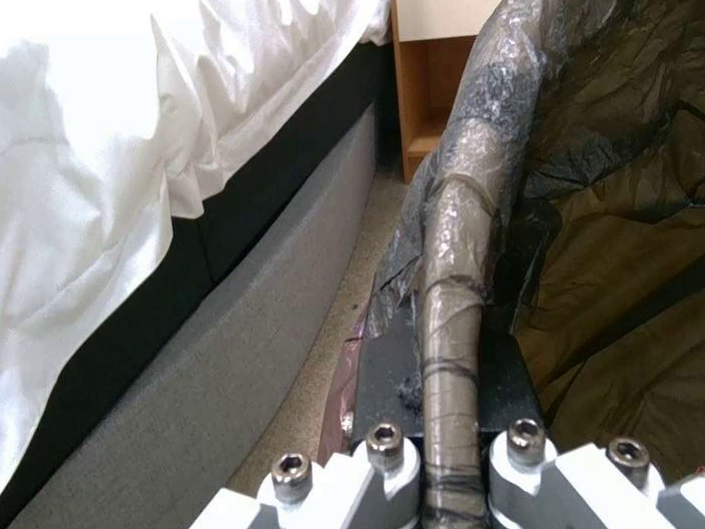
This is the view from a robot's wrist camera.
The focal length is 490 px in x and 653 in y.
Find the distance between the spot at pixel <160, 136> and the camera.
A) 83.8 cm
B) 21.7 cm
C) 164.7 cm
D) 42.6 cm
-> D)
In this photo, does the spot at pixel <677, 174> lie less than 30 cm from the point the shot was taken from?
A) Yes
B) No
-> A)
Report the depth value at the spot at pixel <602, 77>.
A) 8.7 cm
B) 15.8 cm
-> B)
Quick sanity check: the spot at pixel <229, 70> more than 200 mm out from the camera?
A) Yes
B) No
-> A)
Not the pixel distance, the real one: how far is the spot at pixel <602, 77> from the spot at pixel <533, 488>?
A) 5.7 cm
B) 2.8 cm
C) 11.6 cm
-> C)
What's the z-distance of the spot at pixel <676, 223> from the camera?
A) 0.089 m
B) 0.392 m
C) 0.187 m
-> C)
